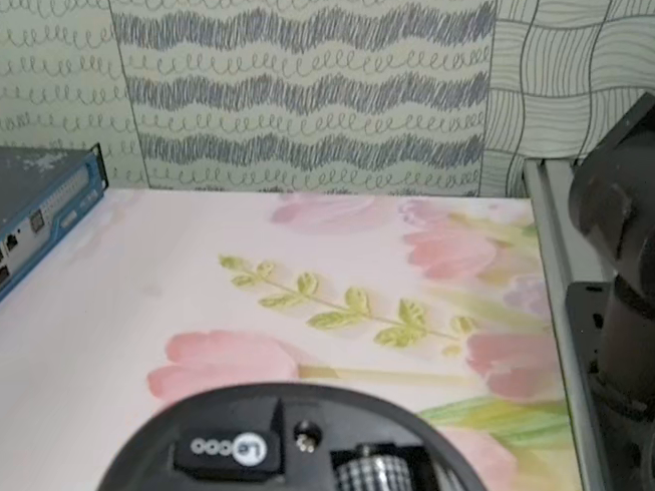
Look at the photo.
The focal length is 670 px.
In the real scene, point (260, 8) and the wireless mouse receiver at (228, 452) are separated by 23.8 inches, point to point.
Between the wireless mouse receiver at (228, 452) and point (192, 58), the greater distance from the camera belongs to point (192, 58).
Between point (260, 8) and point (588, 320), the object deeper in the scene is point (260, 8).
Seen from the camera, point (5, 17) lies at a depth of 26.9 inches.
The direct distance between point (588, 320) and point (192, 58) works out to 17.2 inches.
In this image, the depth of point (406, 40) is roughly 25.1 inches.
